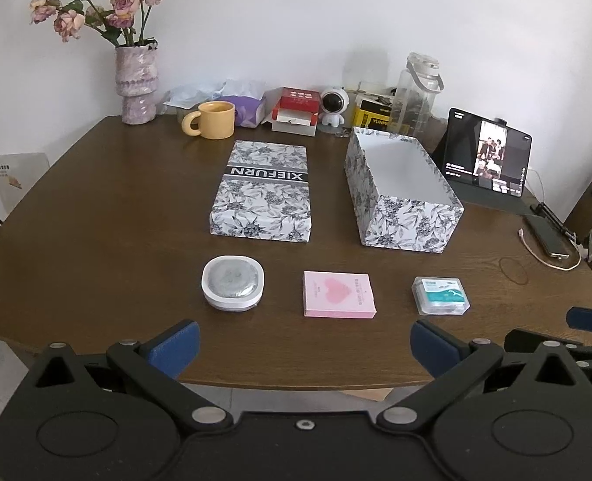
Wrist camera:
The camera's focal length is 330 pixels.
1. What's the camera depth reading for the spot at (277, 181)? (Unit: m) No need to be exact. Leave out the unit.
0.57
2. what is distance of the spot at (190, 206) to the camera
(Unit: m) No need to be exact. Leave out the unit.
0.55
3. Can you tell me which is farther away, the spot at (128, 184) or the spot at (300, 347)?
spot at (128, 184)
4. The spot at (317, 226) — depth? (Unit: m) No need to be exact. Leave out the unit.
0.55
